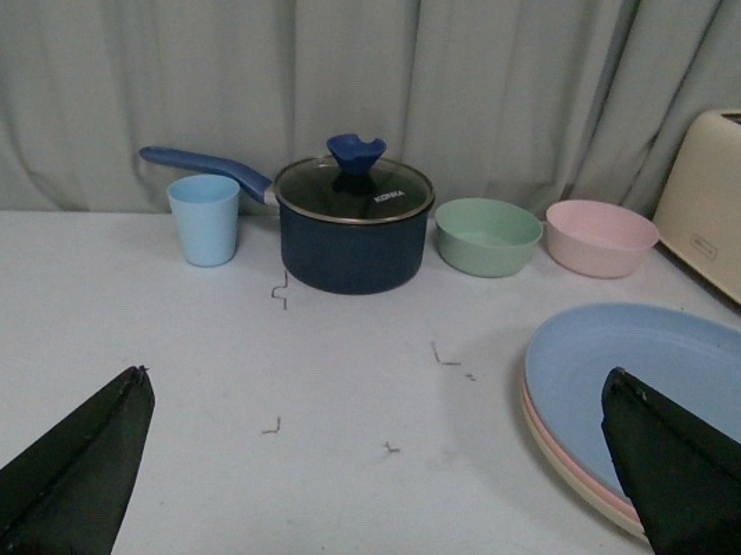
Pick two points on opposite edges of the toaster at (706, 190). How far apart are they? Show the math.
True span ≈ 18.3 cm
Edges: (706, 112), (706, 280)
Span in pixels = 280 - 112 = 168 px
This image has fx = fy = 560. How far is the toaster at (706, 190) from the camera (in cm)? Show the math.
Depth = focal length * true span / span in pixels = 560 * 18.3 / 168 = 61.0 cm
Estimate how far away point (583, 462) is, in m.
0.353
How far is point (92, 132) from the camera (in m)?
0.629
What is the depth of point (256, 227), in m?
0.703
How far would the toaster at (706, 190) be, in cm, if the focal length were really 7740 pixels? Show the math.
Depth = focal length * true span / span in pixels = 7740 * 18.3 / 168 = 843.1 cm
